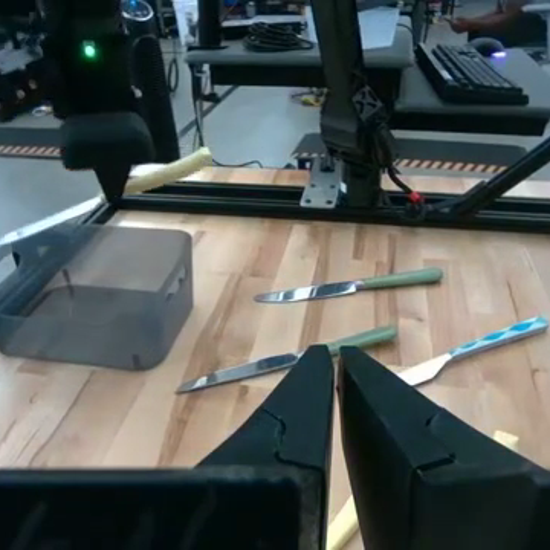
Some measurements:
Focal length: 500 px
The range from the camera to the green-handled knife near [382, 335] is 19.2 inches.
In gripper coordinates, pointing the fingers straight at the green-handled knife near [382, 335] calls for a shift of 3.1 inches right and 6.4 inches down.
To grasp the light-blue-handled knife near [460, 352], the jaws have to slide right.
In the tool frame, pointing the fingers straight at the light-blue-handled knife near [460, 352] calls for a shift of 5.9 inches right and 6.7 inches down.
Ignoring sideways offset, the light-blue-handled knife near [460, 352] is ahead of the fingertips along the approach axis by 12.7 inches.
